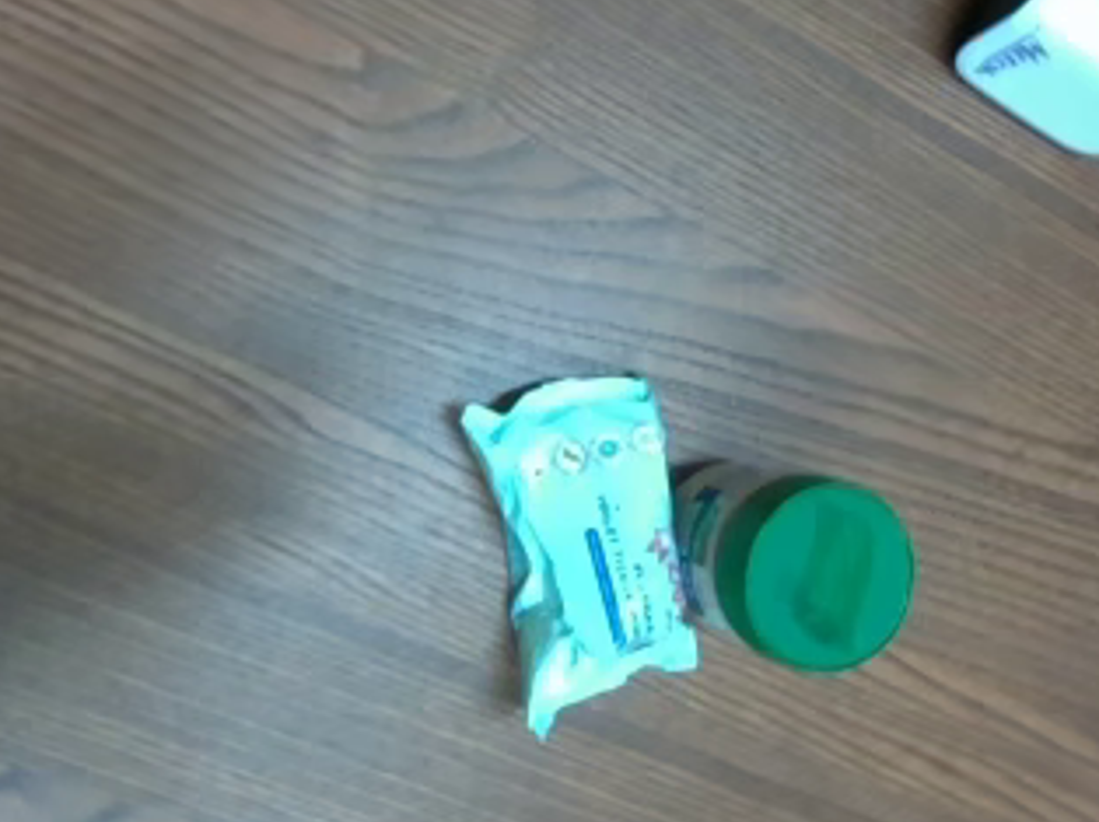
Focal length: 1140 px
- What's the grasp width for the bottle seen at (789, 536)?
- 8.2 centimeters
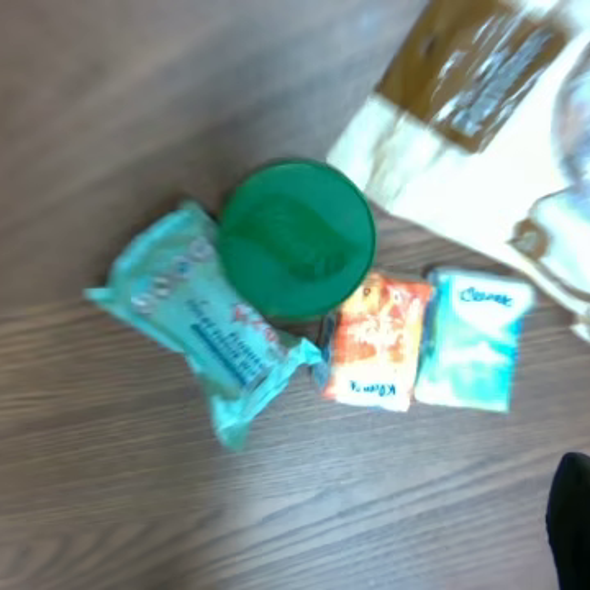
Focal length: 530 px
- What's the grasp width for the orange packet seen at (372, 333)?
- 5.2 centimeters
